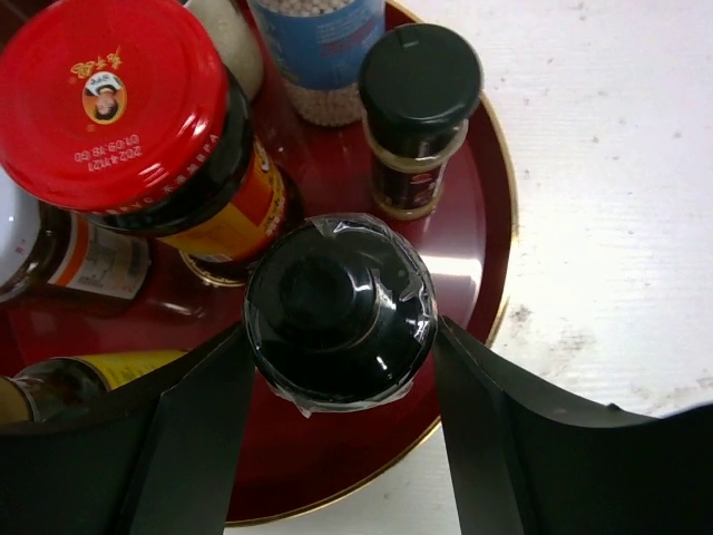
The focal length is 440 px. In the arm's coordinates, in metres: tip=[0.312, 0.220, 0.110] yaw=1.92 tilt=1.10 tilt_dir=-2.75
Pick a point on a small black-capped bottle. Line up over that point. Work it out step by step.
Small black-capped bottle: at (340, 314)
Spot straight below the gripper: (343, 328)
Gap right in the picture ≈ 0.004 m
Gap up in the picture ≈ 0.000 m
Picture right, in the arm's axes = (cos(yaw), sin(yaw)) = (cos(1.92), sin(1.92)) = (-0.342, 0.940)
Picture up, in the arm's axes = (-sin(yaw), cos(yaw)) = (-0.940, -0.342)
Move = gap right · picture right + gap up · picture up = 0.004 · (-0.342, 0.940) + 0.000 · (-0.940, -0.342) = (-0.001, 0.004) m
Target = tip + move = (0.312, 0.220) + (-0.001, 0.004) = (0.311, 0.224) m
Distance to move = √((-0.001)² + 0.004²) = 0.004 m
Already lined up (within 0.02 m)? 0.004 < 0.02, so yes
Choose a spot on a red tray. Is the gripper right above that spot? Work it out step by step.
Red tray: at (301, 463)
Spot straight below the gripper: (343, 328)
Gap right in the picture ≈ -0.033 m
Gap up in the picture ≈ -0.059 m
Picture right, in the arm's axes = (cos(yaw), sin(yaw)) = (cos(1.92), sin(1.92)) = (-0.342, 0.940)
Picture up, in the arm's axes = (-sin(yaw), cos(yaw)) = (-0.940, -0.342)
Move = gap right · picture right + gap up · picture up = -0.033 · (-0.342, 0.940) + (-0.059) · (-0.940, -0.342) = (0.067, -0.011) m
Target = tip + move = (0.312, 0.220) + (0.067, -0.011) = (0.379, 0.209) m
Distance to move = √(0.067² + (-0.011)²) = 0.068 m
Lined up (within 0.02 m)? 0.068 ≥ 0.02, so no
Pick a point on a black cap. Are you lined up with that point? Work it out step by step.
Black cap: at (421, 73)
Spot straight below the gripper: (343, 328)
Gap right in the picture ≈ 0.029 m
Gap up in the picture ≈ 0.079 m
Picture right, in the arm's axes = (cos(yaw), sin(yaw)) = (cos(1.92), sin(1.92)) = (-0.342, 0.940)
Picture up, in the arm's axes = (-sin(yaw), cos(yaw)) = (-0.940, -0.342)
Move = gap right · picture right + gap up · picture up = 0.029 · (-0.342, 0.940) + 0.079 · (-0.940, -0.342) = (-0.084, 0.000) m
Target = tip + move = (0.312, 0.220) + (-0.084, 0.000) = (0.228, 0.220) m
Distance to move = √((-0.084)² + 0.000²) = 0.084 m
Lined up (within 0.02 m)? 0.084 ≥ 0.02, so no
